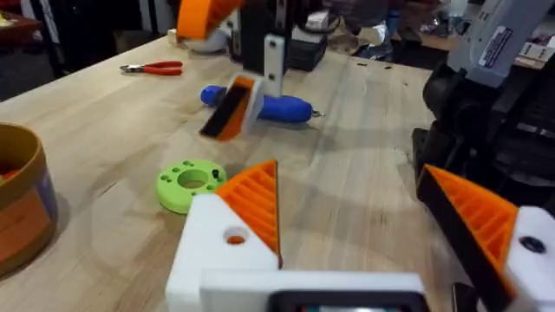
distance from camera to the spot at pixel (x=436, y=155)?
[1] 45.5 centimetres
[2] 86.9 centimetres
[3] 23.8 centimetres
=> 1
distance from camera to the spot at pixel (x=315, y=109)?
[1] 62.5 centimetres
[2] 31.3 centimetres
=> 1
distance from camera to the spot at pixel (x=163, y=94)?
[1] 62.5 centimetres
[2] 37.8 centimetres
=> 1
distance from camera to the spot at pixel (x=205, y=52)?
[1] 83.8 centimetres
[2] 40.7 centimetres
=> 1
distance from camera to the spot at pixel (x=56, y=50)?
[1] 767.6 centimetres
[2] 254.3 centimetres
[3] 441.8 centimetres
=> 2
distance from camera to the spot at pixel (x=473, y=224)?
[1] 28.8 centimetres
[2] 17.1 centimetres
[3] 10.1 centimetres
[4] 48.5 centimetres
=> 2
